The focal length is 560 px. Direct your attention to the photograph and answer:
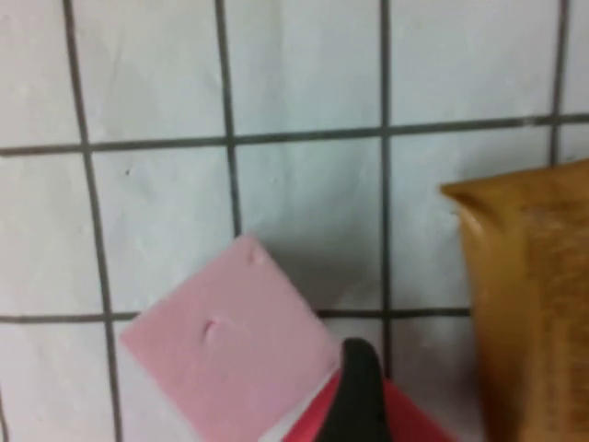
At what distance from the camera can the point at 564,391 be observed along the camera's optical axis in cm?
14.1

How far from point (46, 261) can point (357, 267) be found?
91mm

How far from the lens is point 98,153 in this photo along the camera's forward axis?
0.508 ft

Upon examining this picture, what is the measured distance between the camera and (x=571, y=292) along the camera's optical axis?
13.6 centimetres

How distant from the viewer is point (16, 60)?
15.1 cm

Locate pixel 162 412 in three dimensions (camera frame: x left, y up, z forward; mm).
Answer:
(40, -55, 172)

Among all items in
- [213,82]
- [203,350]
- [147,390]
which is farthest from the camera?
[147,390]

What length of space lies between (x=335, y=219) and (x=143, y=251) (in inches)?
2.21

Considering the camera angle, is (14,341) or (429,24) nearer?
(429,24)

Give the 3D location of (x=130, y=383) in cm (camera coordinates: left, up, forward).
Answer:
(4.9, -4.5, 17.0)

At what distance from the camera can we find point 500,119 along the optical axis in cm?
13.7

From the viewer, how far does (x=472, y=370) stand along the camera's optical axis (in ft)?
0.51

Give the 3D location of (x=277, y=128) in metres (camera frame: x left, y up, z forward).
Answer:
(0.004, 0.028, 0.146)

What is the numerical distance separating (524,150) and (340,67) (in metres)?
0.05

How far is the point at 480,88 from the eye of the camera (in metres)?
0.14

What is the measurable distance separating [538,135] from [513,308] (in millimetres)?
43

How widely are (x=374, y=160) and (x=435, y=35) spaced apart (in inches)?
1.29

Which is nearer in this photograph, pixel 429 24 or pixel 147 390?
pixel 429 24

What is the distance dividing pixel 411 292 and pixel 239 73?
74 millimetres

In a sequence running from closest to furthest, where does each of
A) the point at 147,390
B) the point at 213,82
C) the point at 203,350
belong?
the point at 203,350, the point at 213,82, the point at 147,390

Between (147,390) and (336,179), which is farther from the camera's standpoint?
(147,390)

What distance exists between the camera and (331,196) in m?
0.15

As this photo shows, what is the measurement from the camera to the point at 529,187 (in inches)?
5.23
